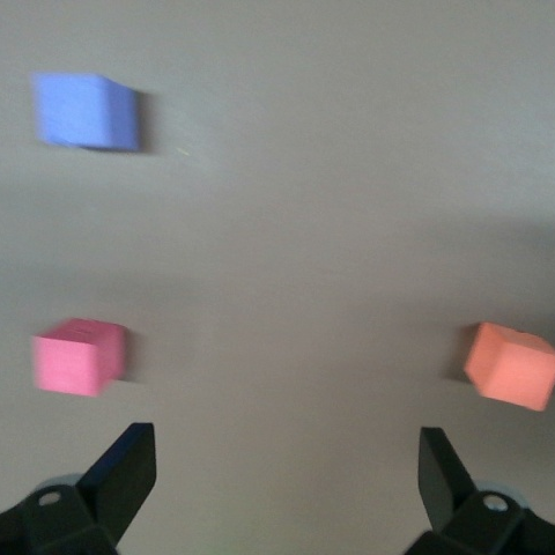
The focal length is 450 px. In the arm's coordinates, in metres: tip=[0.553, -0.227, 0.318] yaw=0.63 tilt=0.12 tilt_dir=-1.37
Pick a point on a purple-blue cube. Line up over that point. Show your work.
Purple-blue cube: at (87, 110)
Where the gripper would land: (321, 281)
Gap right in the picture ≈ -0.201 m
Gap up in the picture ≈ 0.170 m
Picture right, in the arm's axes = (cos(yaw), sin(yaw)) = (cos(0.63), sin(0.63)) = (0.808, 0.589)
Picture up, in the arm's axes = (-sin(yaw), cos(yaw)) = (-0.589, 0.808)
Move = gap right * picture right + gap up * picture up = -0.201 * (0.808, 0.589) + 0.170 * (-0.589, 0.808) = (-0.263, 0.019) m
Target = tip + move = (0.553, -0.227) + (-0.263, 0.019) = (0.290, -0.208) m
Length of the move = sqrt((-0.263)^2 + 0.019^2) = 0.264 m
Lined up before moving (within 0.02 m)? 0.264 >= 0.02, so no
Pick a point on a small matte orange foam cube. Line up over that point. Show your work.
Small matte orange foam cube: at (513, 367)
Where the gripper would land: (321, 281)
Gap right in the picture ≈ 0.186 m
Gap up in the picture ≈ -0.076 m
Picture right, in the arm's axes = (cos(yaw), sin(yaw)) = (cos(0.63), sin(0.63)) = (0.808, 0.589)
Picture up, in the arm's axes = (-sin(yaw), cos(yaw)) = (-0.589, 0.808)
Move = gap right * picture right + gap up * picture up = 0.186 * (0.808, 0.589) + (-0.076) * (-0.589, 0.808) = (0.195, 0.048) m
Target = tip + move = (0.553, -0.227) + (0.195, 0.048) = (0.748, -0.179) m
Length of the move = sqrt(0.195^2 + 0.048^2) = 0.201 m
Lined up before moving (within 0.02 m)? 0.201 >= 0.02, so no
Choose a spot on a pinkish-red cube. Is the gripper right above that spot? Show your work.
Pinkish-red cube: at (79, 355)
Where the gripper would land: (321, 281)
Gap right in the picture ≈ -0.244 m
Gap up in the picture ≈ -0.062 m
Picture right, in the arm's axes = (cos(yaw), sin(yaw)) = (cos(0.63), sin(0.63)) = (0.808, 0.589)
Picture up, in the arm's axes = (-sin(yaw), cos(yaw)) = (-0.589, 0.808)
Move = gap right * picture right + gap up * picture up = -0.244 * (0.808, 0.589) + (-0.062) * (-0.589, 0.808) = (-0.161, -0.194) m
Target = tip + move = (0.553, -0.227) + (-0.161, -0.194) = (0.392, -0.421) m
Length of the move = sqrt((-0.161)^2 + (-0.194)^2) = 0.252 m
Lined up (within 0.02 m)? 0.252 >= 0.02, so no
